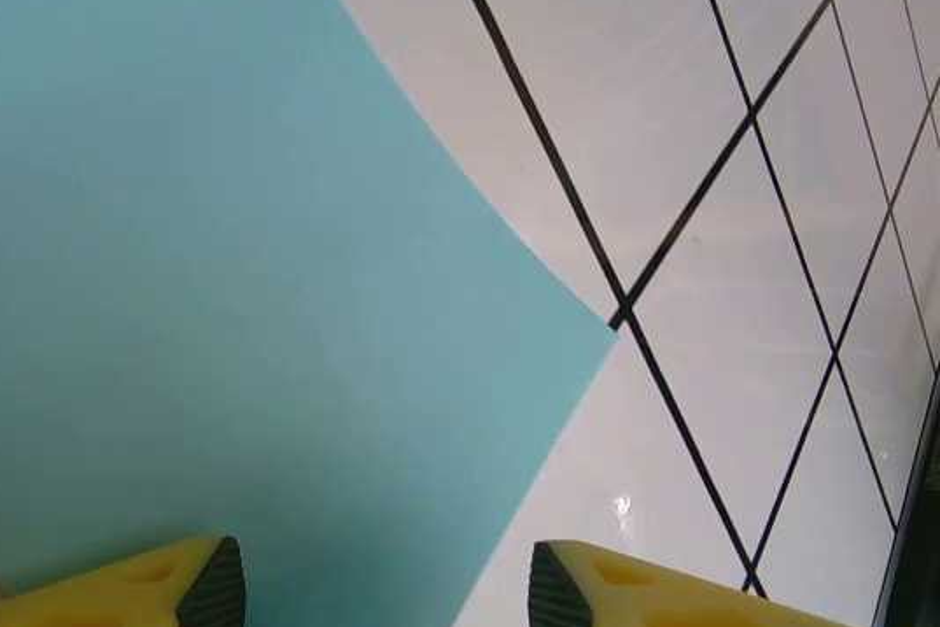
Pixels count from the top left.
Going by the hand-eye camera, the hand must shift toward the turquoise paper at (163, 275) up.
Ignoring sideways offset, the turquoise paper is ahead of the fingertips along the gripper's axis by 0.019m.
Measured sideways from the fingers, the position of the turquoise paper is 0.031m to the left.
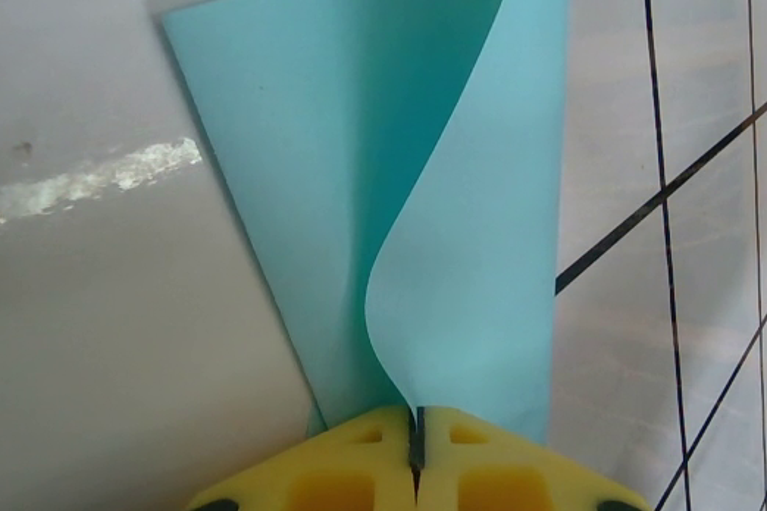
Going by the hand-eye camera, the hand must shift toward the turquoise paper at (379, 99) up.
Ignoring sideways offset, the turquoise paper at (379, 99) is ahead of the fingertips along the gripper's axis by 0.016m.
Measured sideways from the fingers, the position of the turquoise paper at (379, 99) is 0.006m to the left.
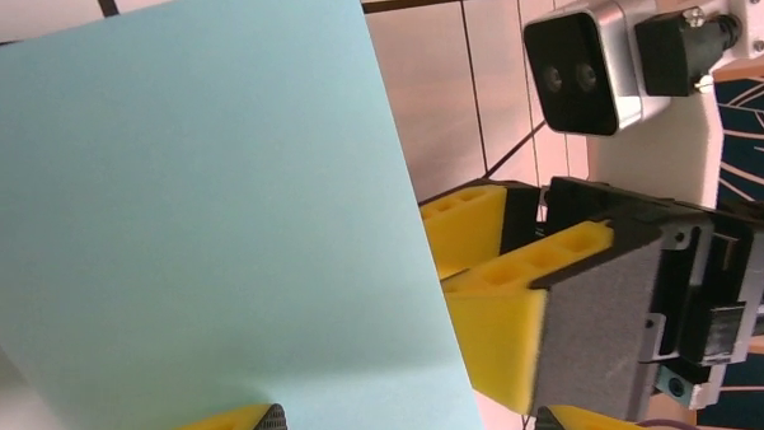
Going by the hand-eye camera, the hand must shift toward the paper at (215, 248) up.
Ignoring sideways offset, the paper is ahead of the fingertips along the gripper's axis by 0.005m.
Measured sideways from the fingers, the position of the paper is 0.033m to the left.
